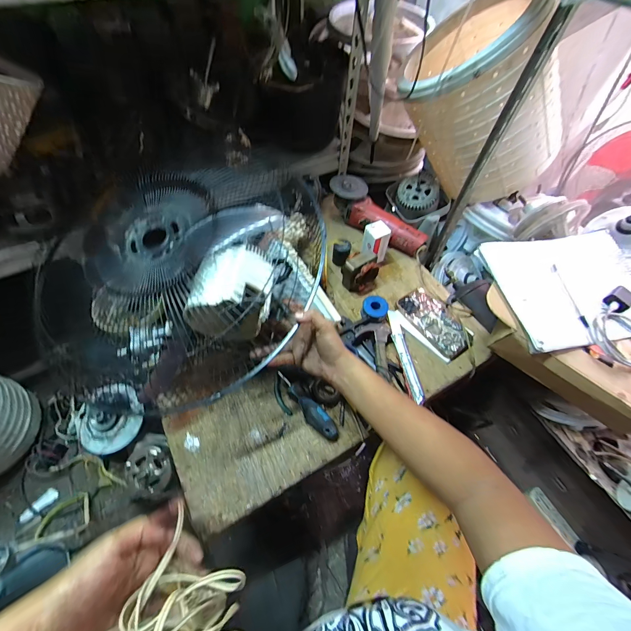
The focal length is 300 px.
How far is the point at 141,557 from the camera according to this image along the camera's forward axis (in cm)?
28.1

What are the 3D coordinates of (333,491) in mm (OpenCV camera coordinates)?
(46, 440, 760)

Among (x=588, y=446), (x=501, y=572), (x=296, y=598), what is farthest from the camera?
(x=588, y=446)

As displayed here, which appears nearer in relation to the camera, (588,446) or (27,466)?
(588,446)

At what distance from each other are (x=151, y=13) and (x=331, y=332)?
2.750 ft

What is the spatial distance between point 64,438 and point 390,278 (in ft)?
3.00

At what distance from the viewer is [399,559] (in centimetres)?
43.2

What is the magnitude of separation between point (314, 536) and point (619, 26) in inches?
48.29

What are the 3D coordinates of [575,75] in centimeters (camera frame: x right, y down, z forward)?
(58.1, -53.6, 67.9)

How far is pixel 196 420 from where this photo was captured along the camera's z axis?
53.8 cm

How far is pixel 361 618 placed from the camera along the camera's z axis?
0.27m

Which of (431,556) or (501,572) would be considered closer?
(501,572)

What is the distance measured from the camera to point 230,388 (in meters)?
0.42

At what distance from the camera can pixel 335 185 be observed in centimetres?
76.6

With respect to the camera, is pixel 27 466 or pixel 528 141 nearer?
pixel 528 141

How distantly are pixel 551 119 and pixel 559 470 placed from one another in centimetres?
74.4

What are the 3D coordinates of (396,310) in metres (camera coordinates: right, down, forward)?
(0.179, -0.012, 0.667)

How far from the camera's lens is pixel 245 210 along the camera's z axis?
24.13 inches

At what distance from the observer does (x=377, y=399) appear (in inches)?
16.09

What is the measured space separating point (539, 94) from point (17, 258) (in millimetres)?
1115

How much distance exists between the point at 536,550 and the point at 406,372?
32.6 cm

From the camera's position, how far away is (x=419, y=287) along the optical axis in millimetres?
708

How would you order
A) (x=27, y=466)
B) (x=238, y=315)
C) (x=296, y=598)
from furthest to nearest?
1. (x=27, y=466)
2. (x=296, y=598)
3. (x=238, y=315)
